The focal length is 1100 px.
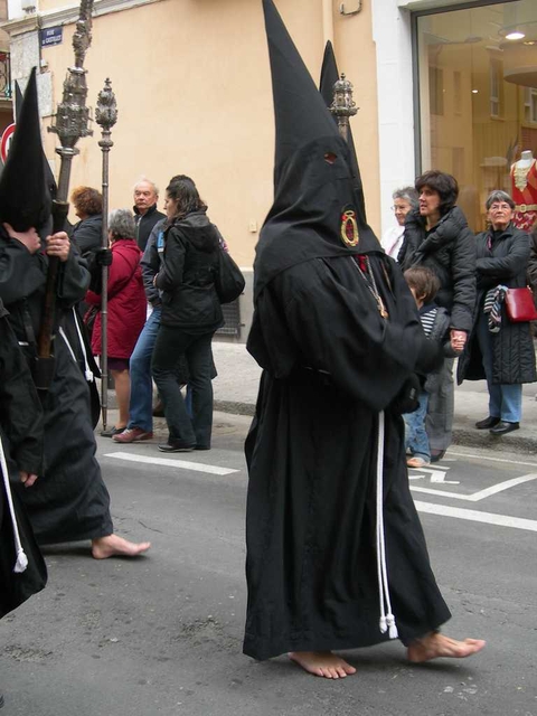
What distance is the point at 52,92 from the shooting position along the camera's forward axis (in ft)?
52.3

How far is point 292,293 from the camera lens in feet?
11.8

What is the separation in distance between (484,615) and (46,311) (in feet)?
7.39

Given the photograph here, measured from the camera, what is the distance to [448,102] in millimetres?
12555

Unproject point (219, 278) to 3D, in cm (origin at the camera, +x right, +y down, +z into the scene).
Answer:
(-35, -58, 788)

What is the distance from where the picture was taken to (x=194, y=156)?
14.1 metres

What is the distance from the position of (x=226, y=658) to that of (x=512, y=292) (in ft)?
15.8

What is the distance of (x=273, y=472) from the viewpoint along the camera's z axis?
151 inches

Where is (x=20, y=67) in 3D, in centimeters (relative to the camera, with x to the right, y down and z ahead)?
(-369, -432, 1630)

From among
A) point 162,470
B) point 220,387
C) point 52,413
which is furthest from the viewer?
point 220,387

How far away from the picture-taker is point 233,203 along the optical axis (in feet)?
45.1

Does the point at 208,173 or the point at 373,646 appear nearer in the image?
the point at 373,646

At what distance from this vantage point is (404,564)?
3.80 m

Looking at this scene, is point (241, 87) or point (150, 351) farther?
point (241, 87)

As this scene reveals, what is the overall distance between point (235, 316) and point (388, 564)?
10002mm

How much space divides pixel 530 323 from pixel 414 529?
4.88 meters

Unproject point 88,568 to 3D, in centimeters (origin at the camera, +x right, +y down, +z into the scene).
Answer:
(-85, 100, 519)

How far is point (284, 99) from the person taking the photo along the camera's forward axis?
363 cm

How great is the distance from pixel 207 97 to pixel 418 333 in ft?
35.2

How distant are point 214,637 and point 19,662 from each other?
0.75m

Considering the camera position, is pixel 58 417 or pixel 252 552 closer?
pixel 252 552

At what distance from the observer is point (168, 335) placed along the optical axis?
788cm

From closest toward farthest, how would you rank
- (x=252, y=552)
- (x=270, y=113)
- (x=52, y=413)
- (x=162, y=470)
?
(x=252, y=552) < (x=52, y=413) < (x=162, y=470) < (x=270, y=113)
